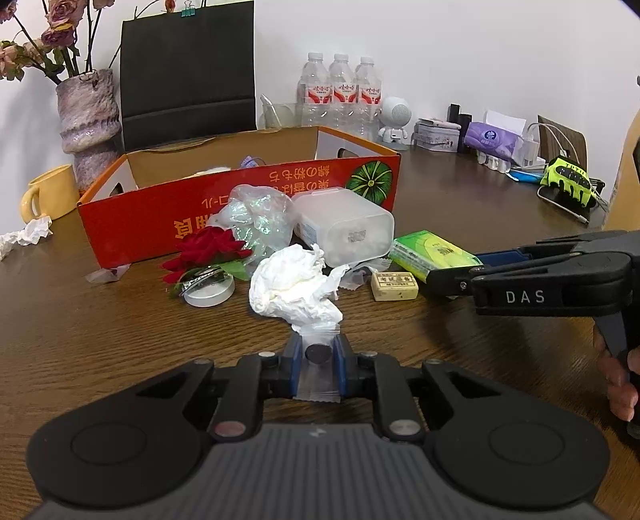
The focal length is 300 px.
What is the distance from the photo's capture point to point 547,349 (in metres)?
0.17

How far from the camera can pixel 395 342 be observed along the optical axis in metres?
0.18

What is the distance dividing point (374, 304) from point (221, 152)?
35.7cm

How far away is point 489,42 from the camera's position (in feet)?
2.03

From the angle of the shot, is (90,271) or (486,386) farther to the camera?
(90,271)

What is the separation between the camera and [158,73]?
0.39 metres

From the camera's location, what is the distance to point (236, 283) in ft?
0.74

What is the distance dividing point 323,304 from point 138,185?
386 mm

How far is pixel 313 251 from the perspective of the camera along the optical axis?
0.685 ft

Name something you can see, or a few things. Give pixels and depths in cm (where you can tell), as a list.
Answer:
- worktop [119,340]: 17.1 cm
- round tin [210,294]: 19.8 cm
- yellow mug [50,197]
- small yellow block [394,286]: 20.7 cm
- red rose [213,249]: 18.4 cm
- red box [153,207]: 22.6 cm

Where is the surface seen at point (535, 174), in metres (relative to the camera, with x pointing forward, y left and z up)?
(0.535, -0.504, 0.217)

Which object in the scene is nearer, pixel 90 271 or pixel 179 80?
pixel 90 271

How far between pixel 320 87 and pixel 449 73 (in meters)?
0.42

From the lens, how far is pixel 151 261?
9.84 inches

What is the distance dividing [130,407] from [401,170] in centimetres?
53.3

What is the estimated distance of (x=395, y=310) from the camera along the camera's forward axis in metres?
0.20

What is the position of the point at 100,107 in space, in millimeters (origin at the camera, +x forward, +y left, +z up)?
(374, 397, 292)

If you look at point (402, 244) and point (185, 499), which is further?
point (402, 244)
